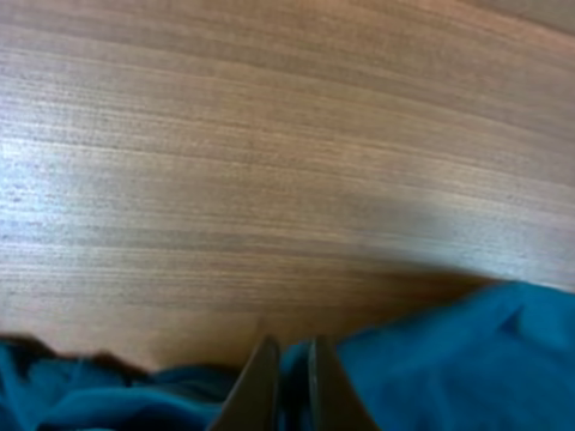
Operator: How far does the surface at x=223, y=345 lie from the point of view of this shot, in centimeters? Roughly is fine. Answer in a sentence.
Robot: The picture puts the surface at x=223, y=345 at a depth of 28 centimetres.
Operator: What's the depth to the surface at x=244, y=121, in centimeters? Roughly is fine. Answer in a sentence.
Robot: The camera sees the surface at x=244, y=121 at a depth of 29 centimetres.
Operator: Less than 85 centimetres from the camera: is that where the surface at x=542, y=152 is? Write 1 for yes and 0 for no.
Robot: 1
Operator: For my depth test, please say which of the surface at x=17, y=348 and the surface at x=526, y=144 is the farther object. Answer in a sentence.
Robot: Comparing the surface at x=526, y=144 and the surface at x=17, y=348, the more distant object is the surface at x=526, y=144.
Operator: Calculate the distance from the surface at x=314, y=60 to the surface at x=17, y=348. Report lengths in centimeters. Roughly is fine. Answer in a sentence.
Robot: The surface at x=314, y=60 and the surface at x=17, y=348 sit about 29 centimetres from each other.
Operator: Work out how far the surface at x=379, y=218 is from the camera's viewpoint. Report lengths in centimeters. Roughly is fine. Answer in a sentence.
Robot: Relative to the camera, the surface at x=379, y=218 sits at a depth of 31 centimetres.
Operator: Compute the depth of the surface at x=314, y=60 in camera coordinates. Report lengths in centimeters. Roughly is fine. Answer in a sentence.
Robot: The camera sees the surface at x=314, y=60 at a depth of 30 centimetres.
